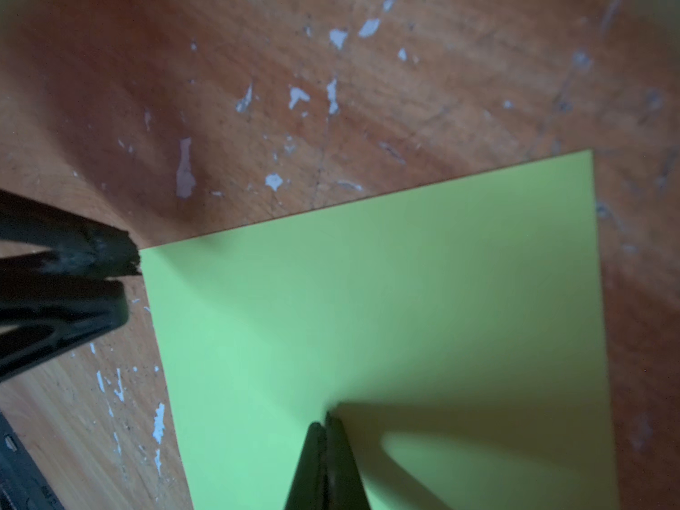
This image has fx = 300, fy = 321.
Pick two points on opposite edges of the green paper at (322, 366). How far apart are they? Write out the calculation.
Physical span ≈ 14.5 cm
Opposite edges: (167, 379), (604, 345)
Span in the image = √((604 - 167)² + (379 - 345)²) = 438 px
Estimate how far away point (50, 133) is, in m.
0.139
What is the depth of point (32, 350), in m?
0.081
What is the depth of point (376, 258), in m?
0.083
